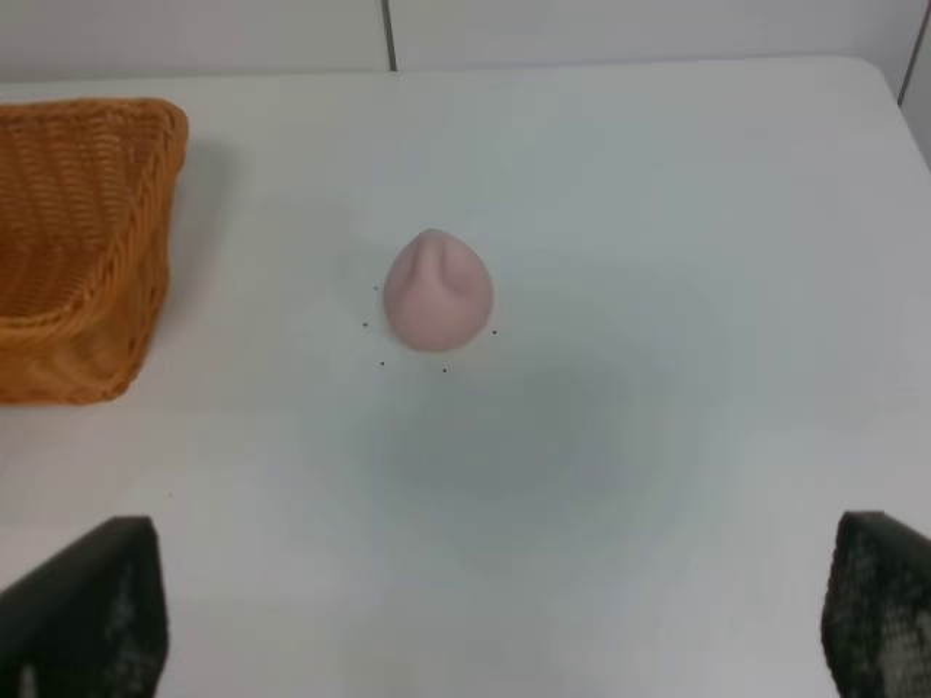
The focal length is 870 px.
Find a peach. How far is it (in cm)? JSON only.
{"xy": [438, 291], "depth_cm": 48.2}
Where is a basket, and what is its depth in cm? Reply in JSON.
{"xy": [80, 239], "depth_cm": 57.3}
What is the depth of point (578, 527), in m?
0.418
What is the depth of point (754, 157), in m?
0.595
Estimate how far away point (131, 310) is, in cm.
47.6
